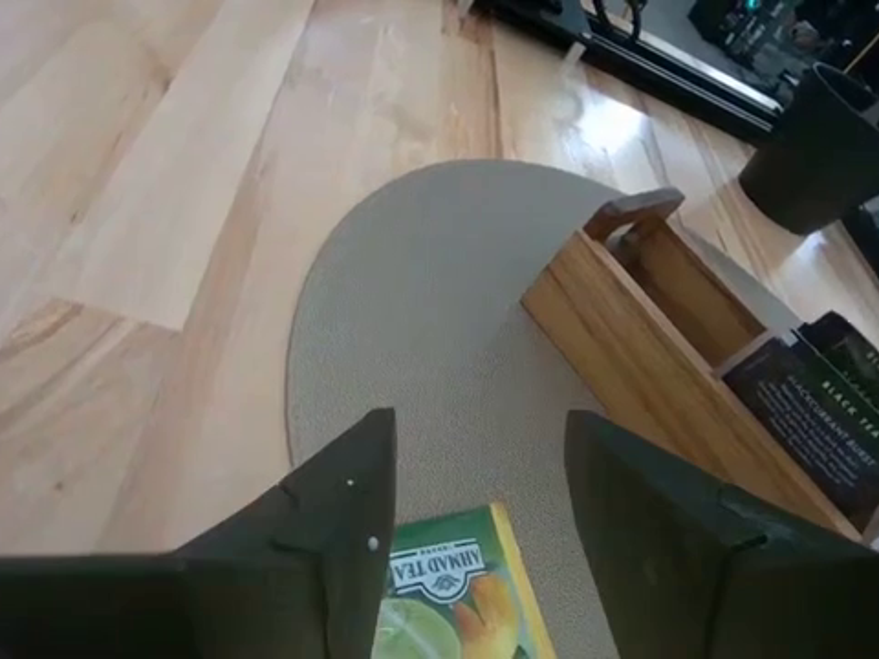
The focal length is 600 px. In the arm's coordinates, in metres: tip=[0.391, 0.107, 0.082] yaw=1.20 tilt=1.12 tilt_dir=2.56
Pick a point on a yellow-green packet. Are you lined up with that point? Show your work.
Yellow-green packet: pixel (442, 595)
Spot straight below the gripper: (341, 592)
Offset right in the image ≈ 0.029 m
Offset up in the image ≈ 0.000 m
Image right, in the arm's axes = (cos(yaw), sin(yaw)) = (cos(1.20), sin(1.20)) = (0.362, 0.932)
Image up, in the arm's axes = (-sin(yaw), cos(yaw)) = (-0.932, 0.362)
Move = offset right · image right + offset up · image up = 0.029 · (0.362, 0.932) + 0.000 · (-0.932, 0.362) = (0.010, 0.027) m
Target = tip + move = (0.391, 0.107) + (0.010, 0.027) = (0.401, 0.134) m
Distance to move = √(0.010² + 0.027²) = 0.029 m
Lined up (within 0.02 m)? 0.029 ≥ 0.02, so no
